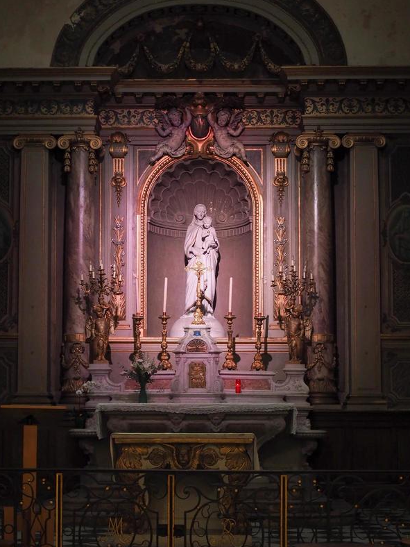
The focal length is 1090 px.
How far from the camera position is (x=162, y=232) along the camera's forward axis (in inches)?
659

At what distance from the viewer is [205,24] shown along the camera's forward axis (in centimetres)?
1654

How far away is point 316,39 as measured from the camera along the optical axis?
15939 millimetres

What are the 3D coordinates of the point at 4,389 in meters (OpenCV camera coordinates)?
(-2.85, 1.65, 15.49)

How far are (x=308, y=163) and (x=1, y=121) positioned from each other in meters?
4.53

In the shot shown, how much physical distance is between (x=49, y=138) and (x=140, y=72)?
1878 millimetres

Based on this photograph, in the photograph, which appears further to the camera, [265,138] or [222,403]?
[265,138]

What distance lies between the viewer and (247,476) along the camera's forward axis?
435 inches

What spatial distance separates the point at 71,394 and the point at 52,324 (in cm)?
110

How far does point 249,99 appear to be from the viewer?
16388 millimetres

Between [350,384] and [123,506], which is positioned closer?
[123,506]

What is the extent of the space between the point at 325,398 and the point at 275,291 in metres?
1.77

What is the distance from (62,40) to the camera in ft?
52.3

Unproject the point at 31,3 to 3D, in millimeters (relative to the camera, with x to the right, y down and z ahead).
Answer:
(-2561, -3979, 15955)

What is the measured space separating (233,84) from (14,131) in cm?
332

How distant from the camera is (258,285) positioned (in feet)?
52.5

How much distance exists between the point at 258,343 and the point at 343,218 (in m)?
2.24

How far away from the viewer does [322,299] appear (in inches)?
610

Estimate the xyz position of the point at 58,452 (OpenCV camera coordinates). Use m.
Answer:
(-2.01, 2.47, 15.01)

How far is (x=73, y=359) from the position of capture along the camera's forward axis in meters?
15.3

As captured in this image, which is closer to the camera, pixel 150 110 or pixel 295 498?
pixel 295 498
